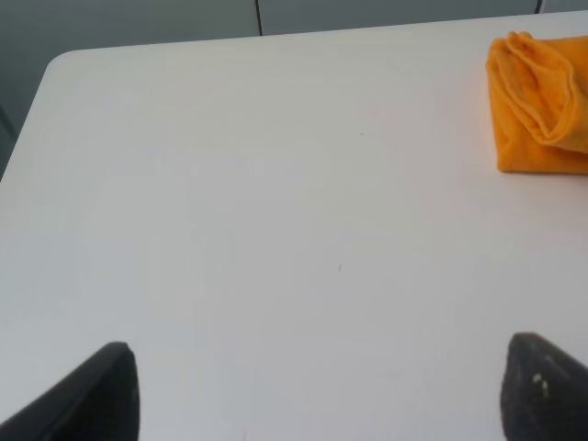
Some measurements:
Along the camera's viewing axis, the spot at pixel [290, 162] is 0.529 m out.
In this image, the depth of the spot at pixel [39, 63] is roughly 0.840 m.
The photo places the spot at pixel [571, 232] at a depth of 0.461 m.
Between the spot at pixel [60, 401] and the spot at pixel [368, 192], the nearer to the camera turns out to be the spot at pixel [60, 401].
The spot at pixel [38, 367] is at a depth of 0.406 m.
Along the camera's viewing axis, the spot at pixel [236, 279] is 0.447 m out.
